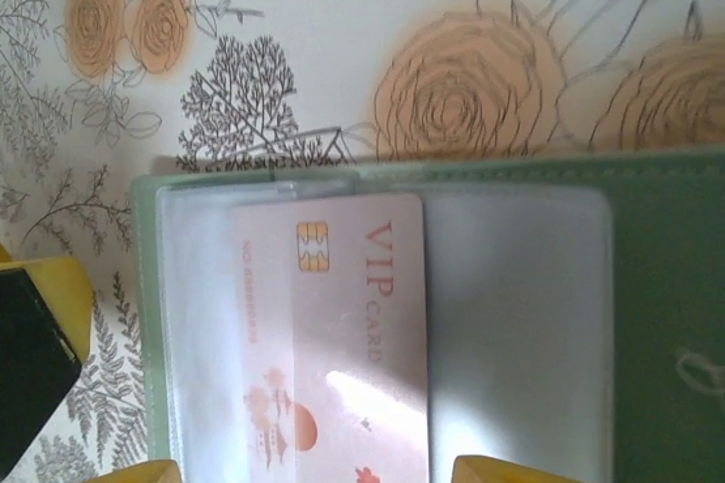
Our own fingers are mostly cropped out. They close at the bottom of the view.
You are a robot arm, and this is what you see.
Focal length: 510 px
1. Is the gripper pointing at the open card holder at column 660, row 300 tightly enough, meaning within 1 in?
No
